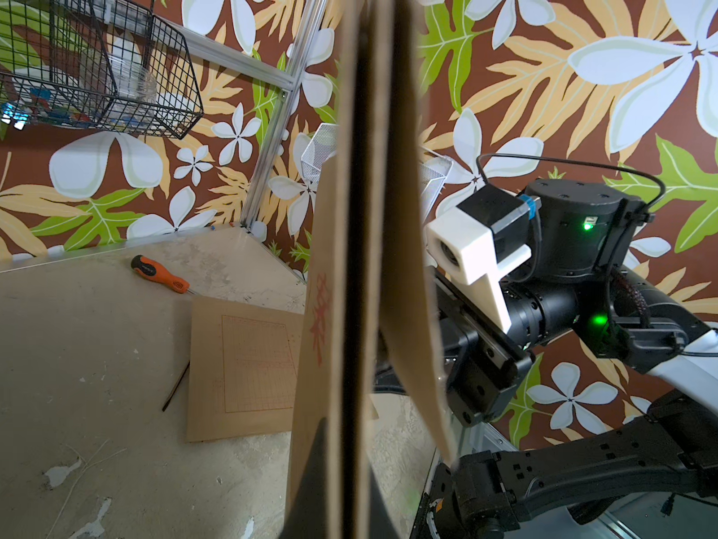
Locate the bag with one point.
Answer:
[351, 279]

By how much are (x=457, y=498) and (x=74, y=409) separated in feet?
1.689

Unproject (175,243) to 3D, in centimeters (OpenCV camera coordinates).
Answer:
(-42.6, -5.6, 67.2)

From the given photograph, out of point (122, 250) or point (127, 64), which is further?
point (122, 250)

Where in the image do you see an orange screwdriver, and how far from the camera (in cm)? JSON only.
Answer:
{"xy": [160, 272], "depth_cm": 55.3}

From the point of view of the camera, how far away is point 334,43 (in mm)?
688

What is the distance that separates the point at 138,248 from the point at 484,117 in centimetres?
73.9

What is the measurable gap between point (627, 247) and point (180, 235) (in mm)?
817

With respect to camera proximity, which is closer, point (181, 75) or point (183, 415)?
point (183, 415)

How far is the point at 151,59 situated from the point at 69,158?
204 millimetres

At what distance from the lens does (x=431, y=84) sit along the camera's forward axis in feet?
2.006

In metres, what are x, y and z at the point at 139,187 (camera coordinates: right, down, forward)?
(-0.451, -0.157, 0.589)

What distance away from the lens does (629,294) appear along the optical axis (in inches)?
9.60

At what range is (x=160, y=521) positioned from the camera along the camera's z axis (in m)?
0.325

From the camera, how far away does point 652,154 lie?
1.632 ft

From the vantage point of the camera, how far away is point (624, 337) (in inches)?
9.46

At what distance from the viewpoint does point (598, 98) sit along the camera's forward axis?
50.7 cm

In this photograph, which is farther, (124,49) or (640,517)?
(640,517)

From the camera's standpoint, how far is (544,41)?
0.519 m
